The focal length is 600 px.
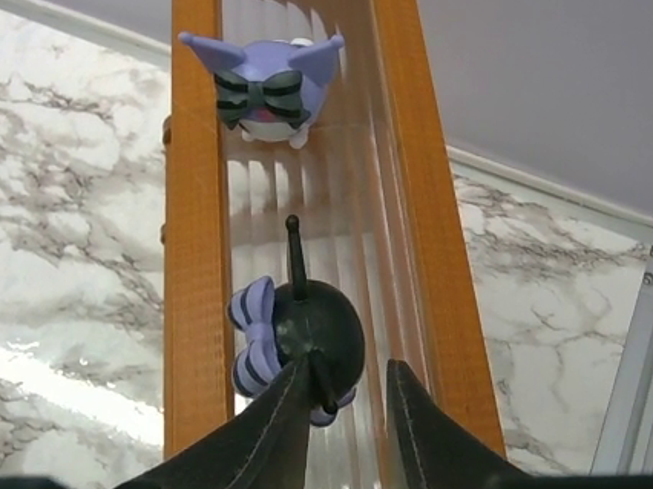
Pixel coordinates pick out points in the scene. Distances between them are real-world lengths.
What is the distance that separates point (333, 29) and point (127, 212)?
35.0cm

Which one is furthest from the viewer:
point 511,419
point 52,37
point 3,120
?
point 52,37

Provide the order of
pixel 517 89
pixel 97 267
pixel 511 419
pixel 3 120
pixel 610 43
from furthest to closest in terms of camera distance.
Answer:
pixel 3 120 → pixel 97 267 → pixel 517 89 → pixel 511 419 → pixel 610 43

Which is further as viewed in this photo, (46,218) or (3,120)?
(3,120)

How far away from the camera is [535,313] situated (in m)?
0.507

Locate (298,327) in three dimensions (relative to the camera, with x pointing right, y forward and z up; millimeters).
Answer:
(-7, 152, -21)

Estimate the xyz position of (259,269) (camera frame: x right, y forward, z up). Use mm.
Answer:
(-23, 217, -9)

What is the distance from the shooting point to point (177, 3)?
10.61 inches

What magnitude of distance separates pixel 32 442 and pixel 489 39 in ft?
1.574

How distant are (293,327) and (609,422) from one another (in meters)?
0.421

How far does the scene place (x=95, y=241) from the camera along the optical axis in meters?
0.556

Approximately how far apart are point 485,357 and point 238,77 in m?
0.123

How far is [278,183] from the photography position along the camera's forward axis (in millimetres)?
233

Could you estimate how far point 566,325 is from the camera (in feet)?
1.641

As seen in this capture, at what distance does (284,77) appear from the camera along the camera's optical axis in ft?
0.650

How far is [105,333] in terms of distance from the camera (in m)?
0.517

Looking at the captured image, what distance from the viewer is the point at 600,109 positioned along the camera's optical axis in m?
0.483

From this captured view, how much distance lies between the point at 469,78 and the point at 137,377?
37.6 centimetres

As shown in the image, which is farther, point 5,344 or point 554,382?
point 5,344

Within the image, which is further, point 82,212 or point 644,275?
point 82,212

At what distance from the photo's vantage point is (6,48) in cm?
66.2

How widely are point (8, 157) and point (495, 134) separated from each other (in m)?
0.462

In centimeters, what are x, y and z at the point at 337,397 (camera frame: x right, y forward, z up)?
(0.3, 15.1, -3.9)
